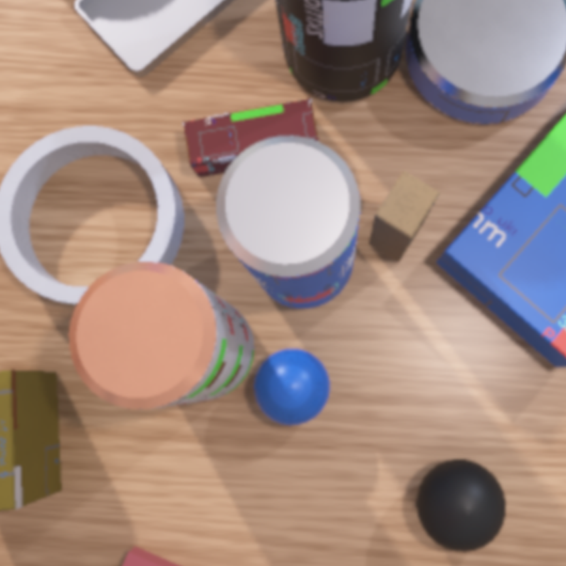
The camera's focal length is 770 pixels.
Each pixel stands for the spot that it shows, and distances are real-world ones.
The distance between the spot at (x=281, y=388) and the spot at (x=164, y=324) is 11 cm.
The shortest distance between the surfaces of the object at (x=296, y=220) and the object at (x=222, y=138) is 3 cm.
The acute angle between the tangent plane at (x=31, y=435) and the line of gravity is 0 deg.
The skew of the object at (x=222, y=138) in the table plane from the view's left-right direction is 10 deg.
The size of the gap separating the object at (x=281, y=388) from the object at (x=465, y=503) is 6 cm.
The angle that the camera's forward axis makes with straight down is 8 deg.
